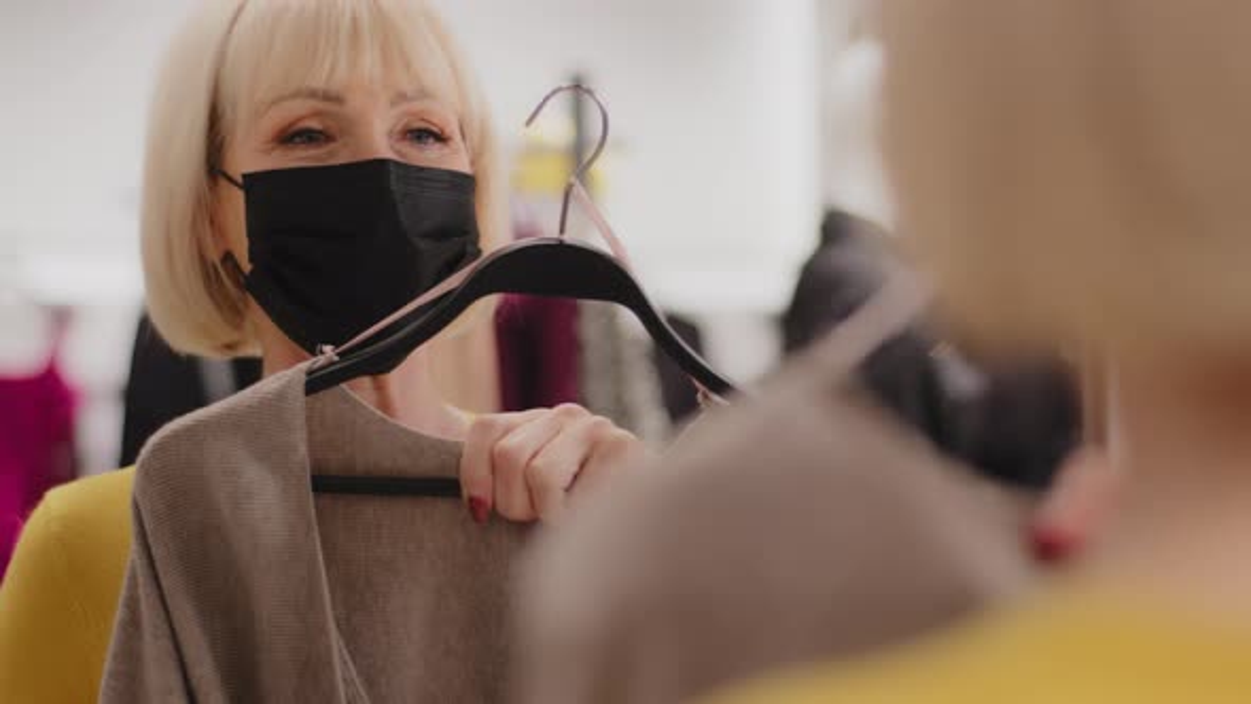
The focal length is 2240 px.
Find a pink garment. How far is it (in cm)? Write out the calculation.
Location: (537, 353)
Opposite edges: (535, 297), (539, 406)
Span in the image = sqrt((539 - 535)^2 + (406 - 297)^2) = 109 px
Actual span: about 12.4 cm
Distance = focal length * actual span / span in the image = 2240 * 12.4 / 109 = 254.8 cm
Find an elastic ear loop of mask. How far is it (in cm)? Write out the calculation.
Location: (227, 255)
Opposite edges: (221, 170), (240, 289)
Span in the image = sqrt((240 - 221)^2 + (289 - 170)^2) = 121 px
Actual span: about 8.0 cm
Distance = focal length * actual span / span in the image = 2240 * 8.0 / 121 = 148.1 cm
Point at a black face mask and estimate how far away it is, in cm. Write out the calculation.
Location: (353, 242)
Opposite edges: (225, 264), (473, 210)
Span in the image = sqrt((473 - 225)^2 + (264 - 210)^2) = 254 px
Actual span: about 16.3 cm
Distance = focal length * actual span / span in the image = 2240 * 16.3 / 254 = 143.7 cm
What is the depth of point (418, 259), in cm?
144.1
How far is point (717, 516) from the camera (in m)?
0.900
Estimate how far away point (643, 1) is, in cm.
345.8
